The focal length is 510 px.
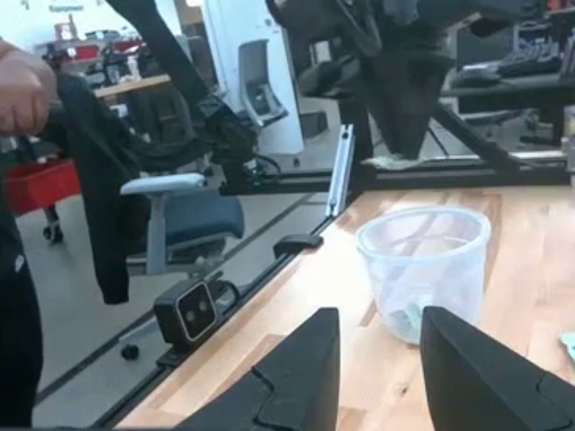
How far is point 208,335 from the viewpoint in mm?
470

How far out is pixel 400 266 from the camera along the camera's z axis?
1.178 ft

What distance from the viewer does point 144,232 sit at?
1810 mm

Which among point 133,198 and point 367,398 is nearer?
point 367,398

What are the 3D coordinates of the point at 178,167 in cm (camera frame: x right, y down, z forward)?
(-38.8, -17.1, 190.2)

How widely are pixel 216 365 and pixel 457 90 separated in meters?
1.047

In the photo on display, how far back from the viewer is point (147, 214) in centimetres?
179.1

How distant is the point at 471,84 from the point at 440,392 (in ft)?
4.232

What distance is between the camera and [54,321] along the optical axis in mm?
2531

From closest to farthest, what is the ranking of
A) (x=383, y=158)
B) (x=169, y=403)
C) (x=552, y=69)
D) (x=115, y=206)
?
(x=169, y=403), (x=383, y=158), (x=552, y=69), (x=115, y=206)

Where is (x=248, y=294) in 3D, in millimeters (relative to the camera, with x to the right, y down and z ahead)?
(-40, 84, 540)

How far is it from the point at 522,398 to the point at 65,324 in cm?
269.5

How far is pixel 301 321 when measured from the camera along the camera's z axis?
0.469 meters

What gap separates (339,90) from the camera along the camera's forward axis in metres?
0.402

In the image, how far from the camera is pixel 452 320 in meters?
0.096

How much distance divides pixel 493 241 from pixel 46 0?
4.971m

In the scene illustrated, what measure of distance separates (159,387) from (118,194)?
4.461 feet

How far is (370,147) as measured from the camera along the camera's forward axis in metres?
0.795

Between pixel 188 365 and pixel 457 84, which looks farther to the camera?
pixel 457 84

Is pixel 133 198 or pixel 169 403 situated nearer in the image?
pixel 169 403

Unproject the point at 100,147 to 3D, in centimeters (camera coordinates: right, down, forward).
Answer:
(-56.8, -20.7, 162.6)

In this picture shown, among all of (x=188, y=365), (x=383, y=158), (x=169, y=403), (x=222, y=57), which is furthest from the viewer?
(x=222, y=57)

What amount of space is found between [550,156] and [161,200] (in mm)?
1292
